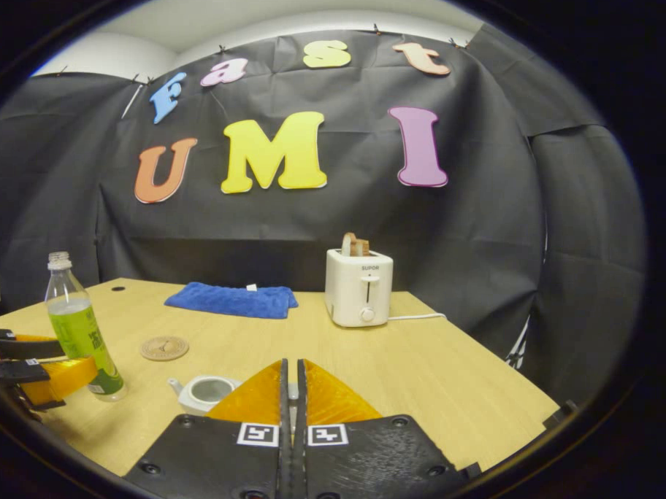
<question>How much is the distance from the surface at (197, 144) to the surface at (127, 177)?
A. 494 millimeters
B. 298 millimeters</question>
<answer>A</answer>
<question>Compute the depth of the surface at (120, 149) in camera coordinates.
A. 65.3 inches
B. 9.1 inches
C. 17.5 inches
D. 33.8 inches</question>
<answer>D</answer>
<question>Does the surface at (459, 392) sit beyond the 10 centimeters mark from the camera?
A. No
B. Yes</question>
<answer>B</answer>
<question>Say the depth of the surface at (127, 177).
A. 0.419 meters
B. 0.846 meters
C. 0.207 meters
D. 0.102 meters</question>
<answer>B</answer>
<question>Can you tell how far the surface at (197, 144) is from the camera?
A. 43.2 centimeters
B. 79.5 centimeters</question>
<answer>B</answer>
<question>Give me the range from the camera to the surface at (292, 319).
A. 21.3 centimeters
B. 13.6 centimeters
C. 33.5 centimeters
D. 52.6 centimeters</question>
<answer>D</answer>
